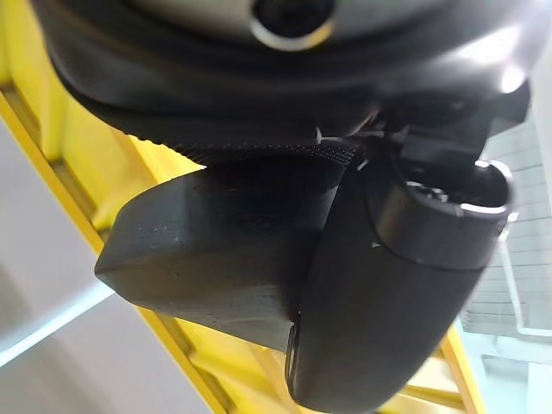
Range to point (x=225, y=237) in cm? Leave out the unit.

10.0

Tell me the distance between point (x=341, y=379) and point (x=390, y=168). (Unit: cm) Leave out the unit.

8.0

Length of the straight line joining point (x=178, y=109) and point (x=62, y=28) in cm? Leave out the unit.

2.3

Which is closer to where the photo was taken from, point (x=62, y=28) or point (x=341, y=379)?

point (x=62, y=28)

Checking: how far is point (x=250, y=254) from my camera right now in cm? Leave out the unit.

9.8

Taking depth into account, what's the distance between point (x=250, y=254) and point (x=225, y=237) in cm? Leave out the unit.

1.2

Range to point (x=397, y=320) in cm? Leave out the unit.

7.5

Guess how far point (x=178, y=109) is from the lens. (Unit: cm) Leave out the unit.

6.1

